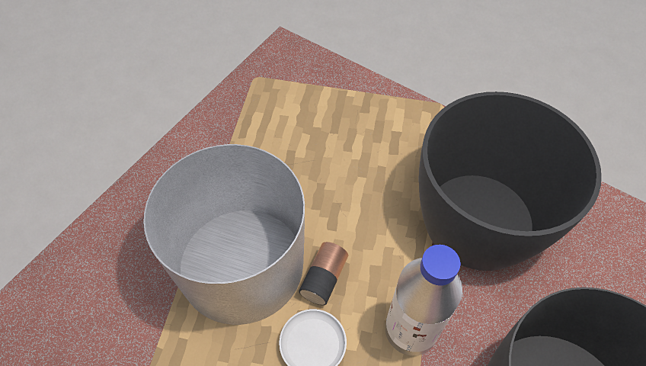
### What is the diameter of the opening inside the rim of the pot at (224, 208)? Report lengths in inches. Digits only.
5.8

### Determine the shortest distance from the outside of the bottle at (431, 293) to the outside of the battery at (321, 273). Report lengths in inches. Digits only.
2.5

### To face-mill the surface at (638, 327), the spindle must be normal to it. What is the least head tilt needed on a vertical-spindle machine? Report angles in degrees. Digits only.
89

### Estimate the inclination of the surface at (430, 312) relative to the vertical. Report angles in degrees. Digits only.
24

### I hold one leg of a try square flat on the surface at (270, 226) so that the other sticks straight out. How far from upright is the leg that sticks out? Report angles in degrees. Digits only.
0

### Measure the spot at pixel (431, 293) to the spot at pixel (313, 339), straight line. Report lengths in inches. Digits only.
6.8

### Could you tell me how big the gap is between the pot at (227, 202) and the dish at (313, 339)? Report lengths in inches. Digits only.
0.7

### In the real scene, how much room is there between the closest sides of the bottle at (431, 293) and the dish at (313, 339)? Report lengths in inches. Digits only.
1.7

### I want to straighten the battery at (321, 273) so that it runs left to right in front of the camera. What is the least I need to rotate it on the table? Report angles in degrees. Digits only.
66

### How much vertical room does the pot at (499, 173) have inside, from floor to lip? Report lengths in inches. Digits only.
4.9

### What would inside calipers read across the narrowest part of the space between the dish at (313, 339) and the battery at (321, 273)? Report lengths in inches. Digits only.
0.3

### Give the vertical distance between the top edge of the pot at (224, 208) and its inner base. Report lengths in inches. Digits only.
4.9

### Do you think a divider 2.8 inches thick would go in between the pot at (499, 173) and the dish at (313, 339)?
Yep

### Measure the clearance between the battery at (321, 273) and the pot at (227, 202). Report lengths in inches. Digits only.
0.2

